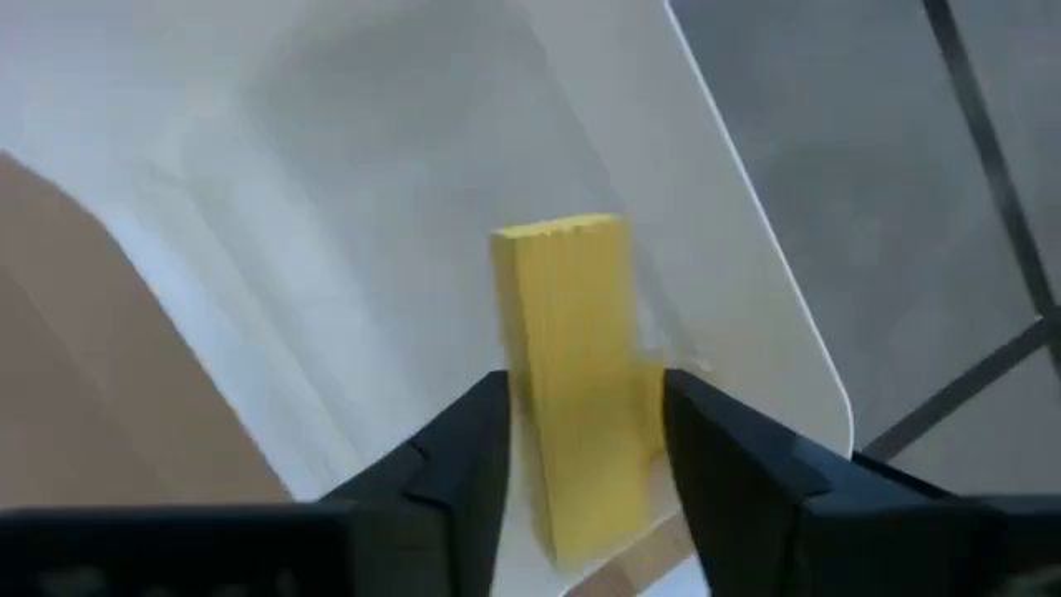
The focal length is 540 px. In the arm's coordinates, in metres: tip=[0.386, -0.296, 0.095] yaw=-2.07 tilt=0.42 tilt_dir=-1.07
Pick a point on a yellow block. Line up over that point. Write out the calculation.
Yellow block: at (571, 373)
Spot straight below the gripper: (593, 391)
Error right in the image ≈ -0.007 m
Error up in the image ≈ 0.004 m
Image right, in the arm's axes = (cos(yaw), sin(yaw)) = (cos(-2.07), sin(-2.07)) = (-0.479, -0.878)
Image up, in the arm's axes = (-sin(yaw), cos(yaw)) = (0.878, -0.479)
Move = error right × image right + error up × image up = -0.007 × (-0.479, -0.878) + 0.004 × (0.878, -0.479) = (0.007, 0.004) m
Target = tip + move = (0.386, -0.296) + (0.007, 0.004) = (0.393, -0.292) m
Length of the move = √(0.007² + 0.004²) = 0.008 m
Already lined up (within 0.02 m)? 0.008 < 0.02, so yes
